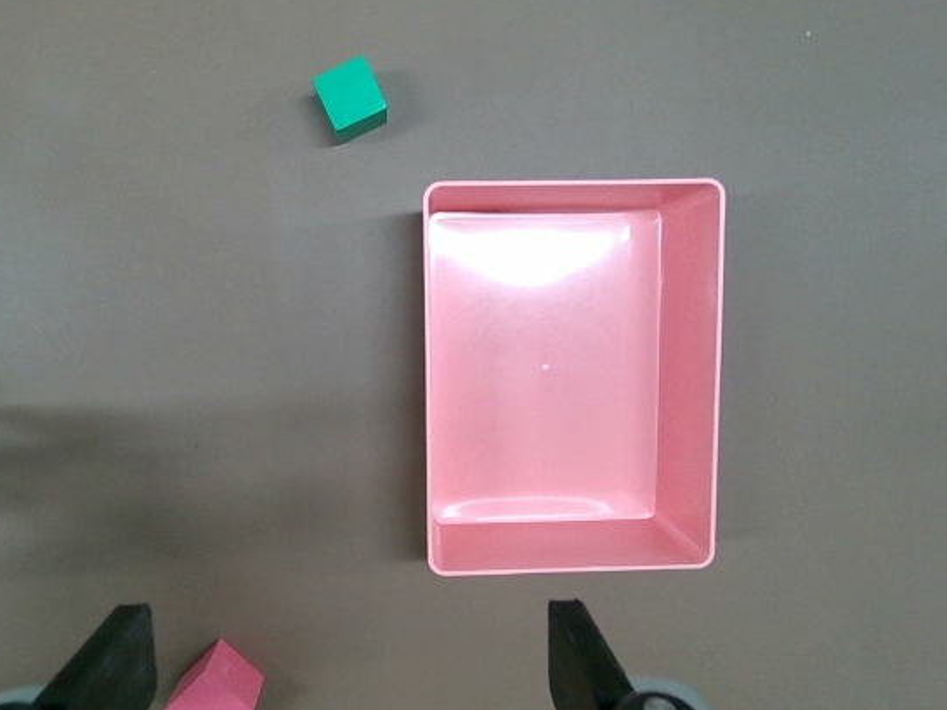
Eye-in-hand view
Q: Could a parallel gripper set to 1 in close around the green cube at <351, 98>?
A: No.
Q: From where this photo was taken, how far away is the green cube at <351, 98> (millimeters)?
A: About 570 mm.
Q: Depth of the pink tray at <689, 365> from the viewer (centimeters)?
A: About 59 cm.
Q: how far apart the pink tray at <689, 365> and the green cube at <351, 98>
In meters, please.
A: About 0.38 m.
